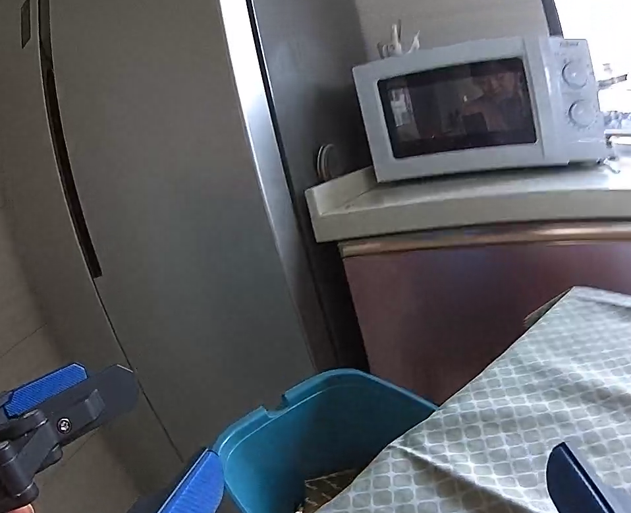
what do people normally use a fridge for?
it's used to keep food and drinks cold.

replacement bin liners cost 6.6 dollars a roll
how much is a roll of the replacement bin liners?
a roll costs 6.6 dollars.

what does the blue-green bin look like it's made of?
plastic

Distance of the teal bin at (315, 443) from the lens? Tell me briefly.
The camera is separated from the teal bin at (315, 443) by 16.6 inches.

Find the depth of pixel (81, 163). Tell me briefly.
From where the picture was taken, pixel (81, 163) is about 28.6 inches away.

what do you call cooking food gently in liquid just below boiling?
simmering

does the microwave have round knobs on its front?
yes, it does

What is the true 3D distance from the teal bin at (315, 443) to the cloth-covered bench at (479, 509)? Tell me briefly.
Straight-line distance, the teal bin at (315, 443) to the cloth-covered bench at (479, 509): 11.3 inches.

